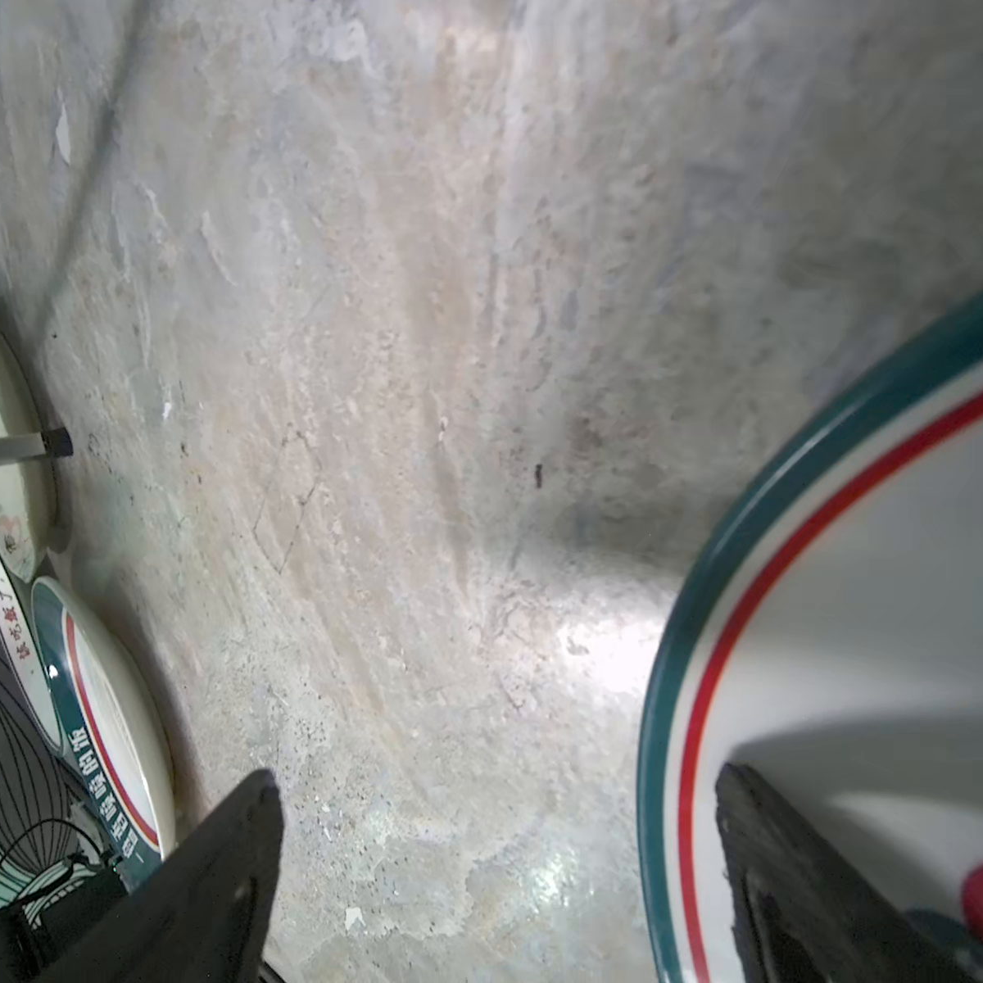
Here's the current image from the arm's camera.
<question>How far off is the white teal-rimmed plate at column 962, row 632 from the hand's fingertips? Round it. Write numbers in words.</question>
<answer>Seven centimetres.</answer>
